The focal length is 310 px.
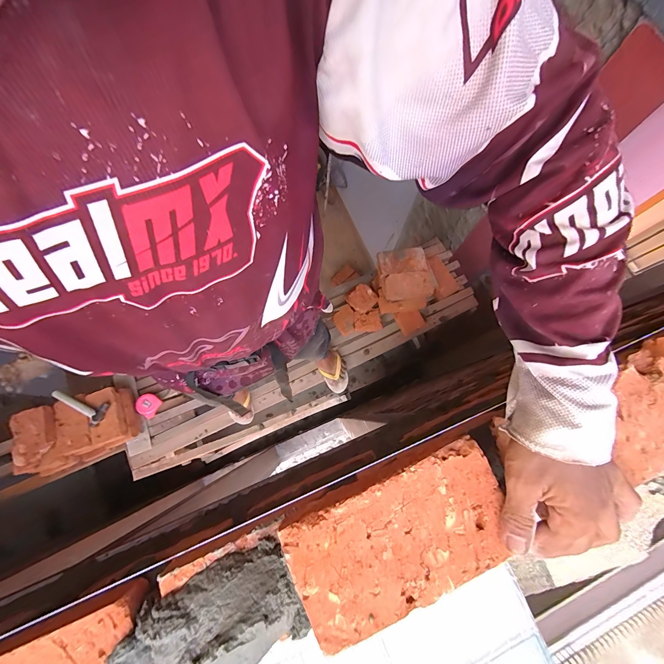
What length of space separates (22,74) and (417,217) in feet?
7.837

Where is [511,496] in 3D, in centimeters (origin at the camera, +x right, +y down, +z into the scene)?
(14.4, 13.2, 24.9)

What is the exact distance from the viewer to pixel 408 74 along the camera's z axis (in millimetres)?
194

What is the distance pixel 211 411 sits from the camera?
54.81 inches

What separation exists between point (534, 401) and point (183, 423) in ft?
4.707

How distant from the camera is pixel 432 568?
9.94 inches

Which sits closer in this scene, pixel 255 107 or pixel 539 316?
pixel 255 107

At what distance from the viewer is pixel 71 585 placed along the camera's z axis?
23.91 inches

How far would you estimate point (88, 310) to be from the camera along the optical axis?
21.9 cm

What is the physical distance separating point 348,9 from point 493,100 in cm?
10.2

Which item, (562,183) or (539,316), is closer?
(562,183)

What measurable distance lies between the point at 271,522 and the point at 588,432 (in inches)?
11.81

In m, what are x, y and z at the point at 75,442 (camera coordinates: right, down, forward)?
(-0.948, 0.410, 1.150)

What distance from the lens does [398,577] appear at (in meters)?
0.250

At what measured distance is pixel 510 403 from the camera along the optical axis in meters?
0.282

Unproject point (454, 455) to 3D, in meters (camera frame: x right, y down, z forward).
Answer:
(0.110, 0.111, 0.279)

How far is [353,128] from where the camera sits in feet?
0.733

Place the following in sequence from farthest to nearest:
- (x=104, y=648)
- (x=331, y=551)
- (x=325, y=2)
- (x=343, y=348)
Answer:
1. (x=343, y=348)
2. (x=104, y=648)
3. (x=331, y=551)
4. (x=325, y=2)

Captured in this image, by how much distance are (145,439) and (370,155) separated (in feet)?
4.947

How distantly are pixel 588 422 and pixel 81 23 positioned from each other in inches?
13.87

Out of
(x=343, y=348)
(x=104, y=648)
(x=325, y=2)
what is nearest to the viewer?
(x=325, y=2)

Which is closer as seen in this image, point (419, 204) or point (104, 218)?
point (104, 218)

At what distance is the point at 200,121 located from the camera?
153 mm
